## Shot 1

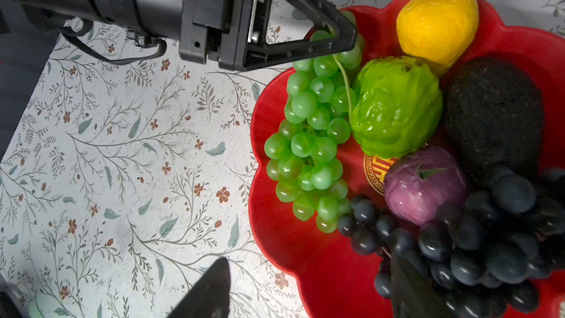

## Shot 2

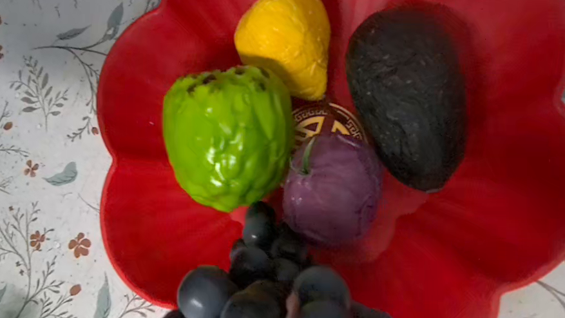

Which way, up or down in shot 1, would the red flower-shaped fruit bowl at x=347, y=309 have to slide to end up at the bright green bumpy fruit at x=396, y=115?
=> up
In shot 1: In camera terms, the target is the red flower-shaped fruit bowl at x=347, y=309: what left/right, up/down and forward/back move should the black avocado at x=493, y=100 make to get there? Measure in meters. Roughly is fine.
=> left by 0.09, down by 0.14 and forward by 0.02
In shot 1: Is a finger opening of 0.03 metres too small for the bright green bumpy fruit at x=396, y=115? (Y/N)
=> Y.
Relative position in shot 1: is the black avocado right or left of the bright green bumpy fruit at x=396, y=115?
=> right
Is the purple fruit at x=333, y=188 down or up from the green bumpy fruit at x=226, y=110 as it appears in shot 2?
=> down
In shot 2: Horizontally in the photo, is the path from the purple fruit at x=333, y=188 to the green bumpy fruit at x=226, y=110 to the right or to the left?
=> left
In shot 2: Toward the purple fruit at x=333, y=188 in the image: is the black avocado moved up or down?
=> down
